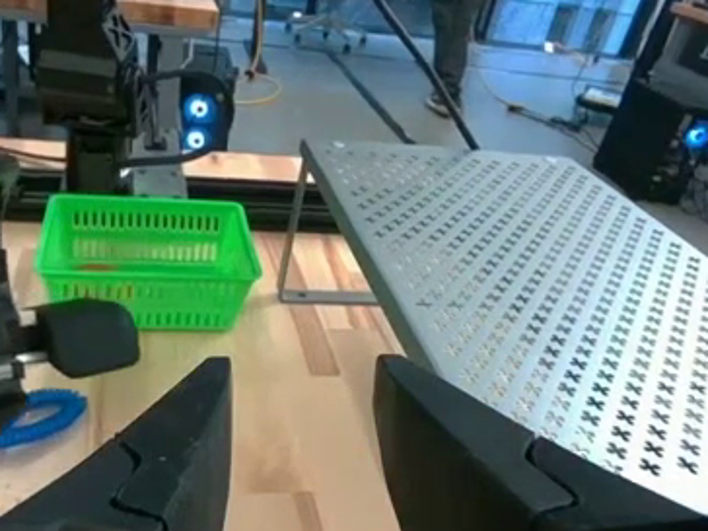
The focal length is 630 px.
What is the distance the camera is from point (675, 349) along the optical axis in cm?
31.4

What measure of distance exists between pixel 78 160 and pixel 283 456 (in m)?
0.32

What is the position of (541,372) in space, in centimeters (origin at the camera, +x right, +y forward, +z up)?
(7.6, 27.3, -4.4)

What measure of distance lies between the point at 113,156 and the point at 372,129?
2.99 metres

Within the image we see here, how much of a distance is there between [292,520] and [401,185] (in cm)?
21.2

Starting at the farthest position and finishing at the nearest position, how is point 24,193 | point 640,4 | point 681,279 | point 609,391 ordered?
1. point 640,4
2. point 24,193
3. point 681,279
4. point 609,391

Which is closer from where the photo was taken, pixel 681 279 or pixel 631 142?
pixel 681 279

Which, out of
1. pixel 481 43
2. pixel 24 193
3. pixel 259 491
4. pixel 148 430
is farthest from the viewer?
pixel 481 43

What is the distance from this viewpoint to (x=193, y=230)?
1.676ft

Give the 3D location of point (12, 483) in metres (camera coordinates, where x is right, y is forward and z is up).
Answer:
(-0.182, 0.312, -0.117)

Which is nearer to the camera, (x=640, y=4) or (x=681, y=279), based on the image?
(x=681, y=279)

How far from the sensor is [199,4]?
1348 mm

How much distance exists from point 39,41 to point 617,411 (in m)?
0.45

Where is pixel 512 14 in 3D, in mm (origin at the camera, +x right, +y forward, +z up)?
(1112, 4825, 1797)

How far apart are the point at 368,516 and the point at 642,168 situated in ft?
10.91

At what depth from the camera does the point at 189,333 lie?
1.479 ft

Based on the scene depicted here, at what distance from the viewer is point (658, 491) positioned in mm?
229

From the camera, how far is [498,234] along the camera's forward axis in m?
0.38

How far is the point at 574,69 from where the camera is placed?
15.667 feet

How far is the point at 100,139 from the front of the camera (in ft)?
1.72

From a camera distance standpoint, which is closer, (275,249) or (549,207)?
(549,207)

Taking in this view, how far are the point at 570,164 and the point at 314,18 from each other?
4365mm

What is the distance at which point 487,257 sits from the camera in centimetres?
35.2
